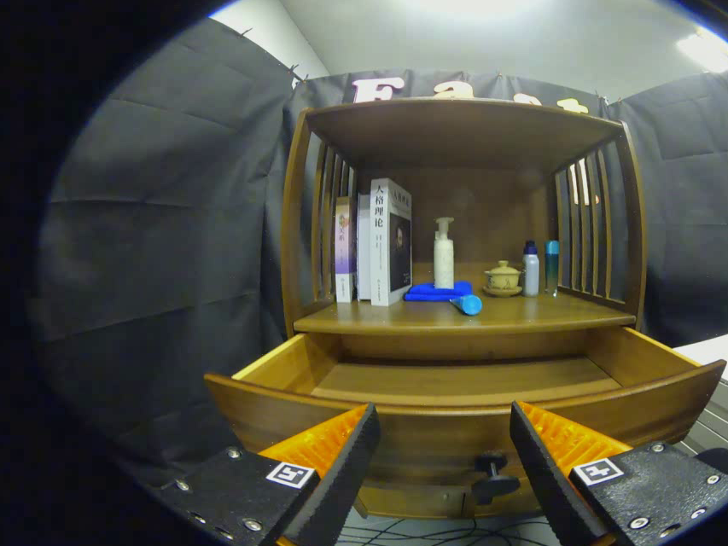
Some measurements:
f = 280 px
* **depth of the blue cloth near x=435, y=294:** 21.5 in.
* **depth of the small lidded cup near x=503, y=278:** 20.9 in.
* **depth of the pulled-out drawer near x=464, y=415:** 5.9 in.
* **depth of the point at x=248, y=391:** 8.0 in.
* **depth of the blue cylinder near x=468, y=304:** 15.7 in.
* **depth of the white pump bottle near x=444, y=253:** 22.8 in.
